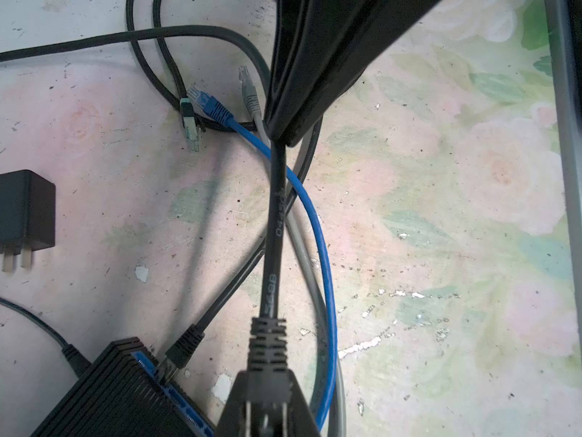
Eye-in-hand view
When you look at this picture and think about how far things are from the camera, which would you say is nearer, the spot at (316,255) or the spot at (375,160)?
the spot at (316,255)
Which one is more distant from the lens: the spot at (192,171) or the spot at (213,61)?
the spot at (213,61)
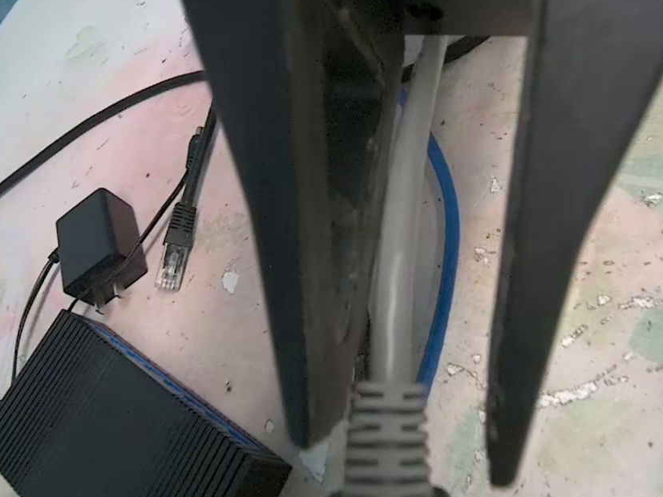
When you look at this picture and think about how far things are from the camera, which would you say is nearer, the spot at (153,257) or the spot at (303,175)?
the spot at (303,175)
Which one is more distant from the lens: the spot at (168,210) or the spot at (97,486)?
the spot at (168,210)
